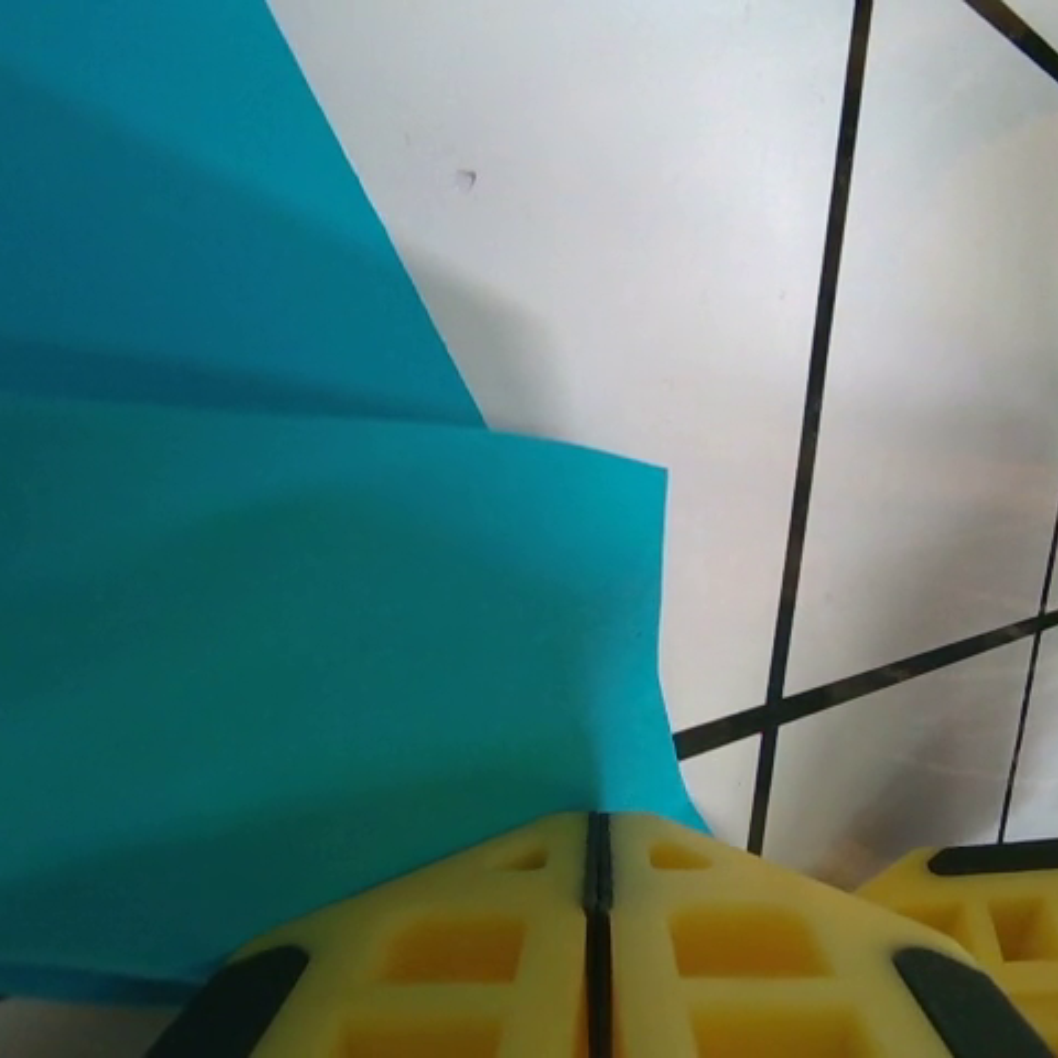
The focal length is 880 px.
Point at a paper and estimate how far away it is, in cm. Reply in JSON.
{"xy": [223, 671], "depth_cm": 6.1}
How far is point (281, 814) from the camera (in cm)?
6.6
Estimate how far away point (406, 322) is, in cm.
6.7
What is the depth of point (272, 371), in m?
0.060
